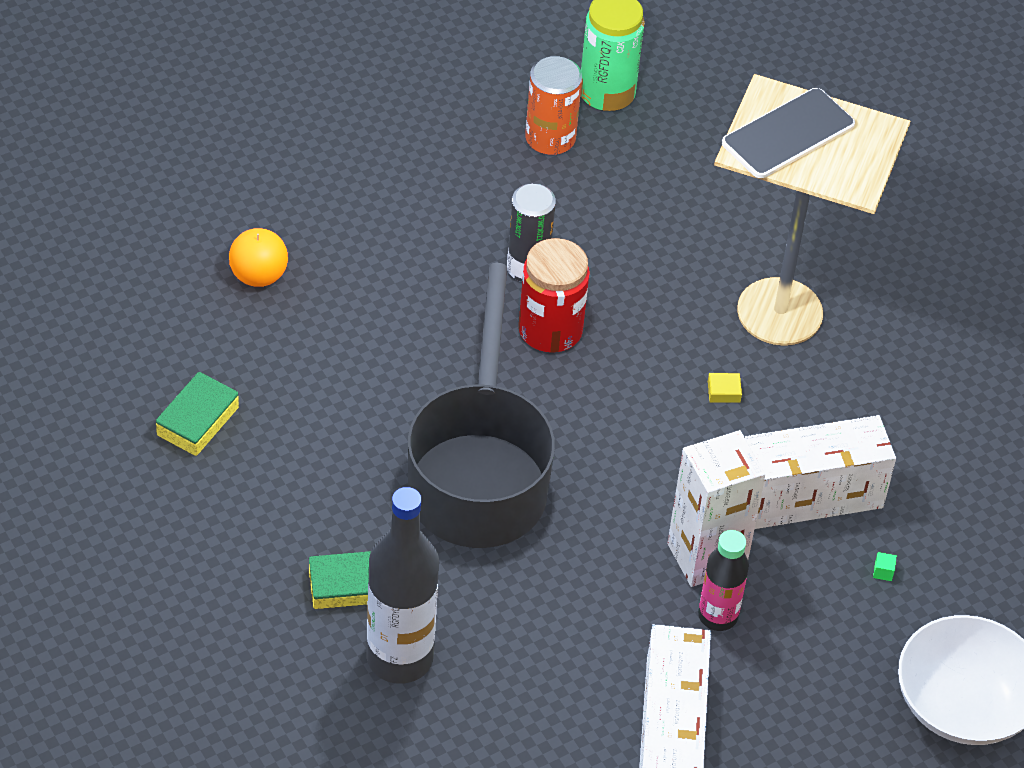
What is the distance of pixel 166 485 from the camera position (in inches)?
136.27

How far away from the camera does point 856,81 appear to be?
12.898 feet

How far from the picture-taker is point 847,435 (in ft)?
11.269

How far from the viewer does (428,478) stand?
3.483 m

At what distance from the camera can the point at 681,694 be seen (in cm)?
323.7

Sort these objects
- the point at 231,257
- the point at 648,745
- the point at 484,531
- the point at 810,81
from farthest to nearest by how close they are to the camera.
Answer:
the point at 810,81, the point at 231,257, the point at 484,531, the point at 648,745

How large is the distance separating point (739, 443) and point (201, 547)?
634 mm

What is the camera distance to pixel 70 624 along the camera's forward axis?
333.5cm

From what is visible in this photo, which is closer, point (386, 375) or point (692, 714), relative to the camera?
point (692, 714)

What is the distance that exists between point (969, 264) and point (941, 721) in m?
0.690

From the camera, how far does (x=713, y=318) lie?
3.664 metres

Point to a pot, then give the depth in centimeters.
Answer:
[481,450], 351.3 centimeters

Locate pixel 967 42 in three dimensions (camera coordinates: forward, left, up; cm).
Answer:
(398.8, -61.6, 46.2)

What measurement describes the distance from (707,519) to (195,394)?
644mm

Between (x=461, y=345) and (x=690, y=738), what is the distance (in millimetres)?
650

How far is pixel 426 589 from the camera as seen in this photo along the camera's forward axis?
3179 mm

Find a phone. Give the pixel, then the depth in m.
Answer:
(788, 132), 3.422 m

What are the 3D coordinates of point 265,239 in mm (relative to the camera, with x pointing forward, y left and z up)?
(3618, 302, 177)

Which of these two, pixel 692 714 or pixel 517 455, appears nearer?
pixel 692 714
